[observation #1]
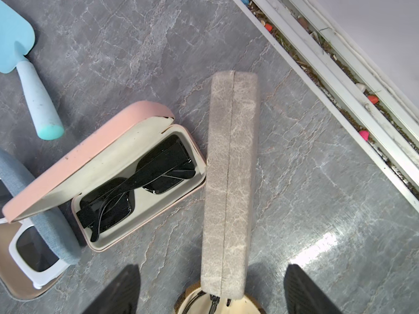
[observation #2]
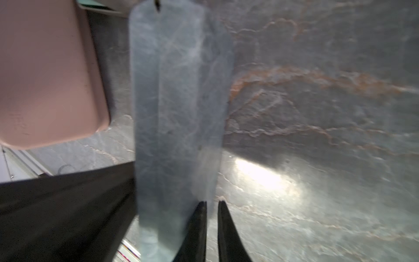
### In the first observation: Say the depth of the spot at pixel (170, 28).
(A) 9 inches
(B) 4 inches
A

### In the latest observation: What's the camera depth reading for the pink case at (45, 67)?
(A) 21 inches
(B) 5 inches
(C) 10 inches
B

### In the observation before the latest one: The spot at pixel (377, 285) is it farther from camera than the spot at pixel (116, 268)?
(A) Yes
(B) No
B

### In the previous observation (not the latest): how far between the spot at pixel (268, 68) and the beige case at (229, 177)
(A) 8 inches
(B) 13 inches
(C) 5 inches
C

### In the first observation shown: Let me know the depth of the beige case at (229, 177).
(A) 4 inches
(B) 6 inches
B

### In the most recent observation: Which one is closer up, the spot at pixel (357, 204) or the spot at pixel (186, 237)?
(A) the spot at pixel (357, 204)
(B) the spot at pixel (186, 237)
B

